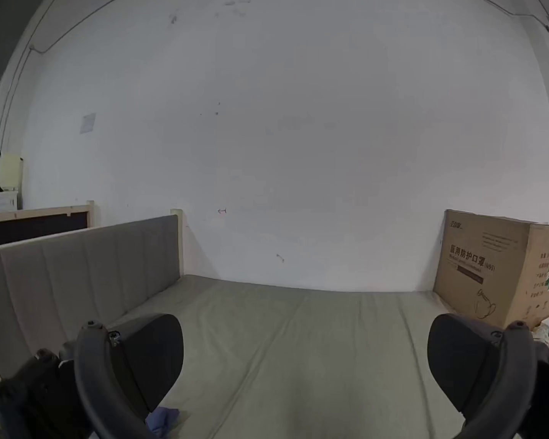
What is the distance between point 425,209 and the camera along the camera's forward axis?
979mm

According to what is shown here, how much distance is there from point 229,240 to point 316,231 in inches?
18.59

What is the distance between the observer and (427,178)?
0.96 m

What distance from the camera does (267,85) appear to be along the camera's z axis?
3.446ft

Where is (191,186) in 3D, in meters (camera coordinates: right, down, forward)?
(-0.478, -0.180, 1.186)

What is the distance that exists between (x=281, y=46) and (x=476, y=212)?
5.064ft

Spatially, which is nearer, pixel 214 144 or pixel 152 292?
pixel 152 292

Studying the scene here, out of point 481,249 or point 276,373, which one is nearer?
point 276,373

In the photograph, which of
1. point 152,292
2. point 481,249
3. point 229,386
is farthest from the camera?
point 152,292

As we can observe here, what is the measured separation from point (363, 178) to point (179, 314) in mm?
1056

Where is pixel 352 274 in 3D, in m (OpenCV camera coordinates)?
(0.407, 0.298, 1.089)

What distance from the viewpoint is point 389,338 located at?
0.66 meters

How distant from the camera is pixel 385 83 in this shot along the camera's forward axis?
933mm

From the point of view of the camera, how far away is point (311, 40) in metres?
0.97

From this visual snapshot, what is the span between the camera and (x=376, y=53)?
3.000ft

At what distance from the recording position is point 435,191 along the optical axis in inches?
37.67

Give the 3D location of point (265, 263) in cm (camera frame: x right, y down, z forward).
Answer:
(-5.1, 23.7, 116.1)

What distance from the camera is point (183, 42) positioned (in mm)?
1106

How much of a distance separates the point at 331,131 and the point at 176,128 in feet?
2.98

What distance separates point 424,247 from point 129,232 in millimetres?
1441

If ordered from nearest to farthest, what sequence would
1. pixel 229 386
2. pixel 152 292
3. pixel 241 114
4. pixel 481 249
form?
pixel 229 386, pixel 481 249, pixel 152 292, pixel 241 114

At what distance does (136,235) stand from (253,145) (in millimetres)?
717
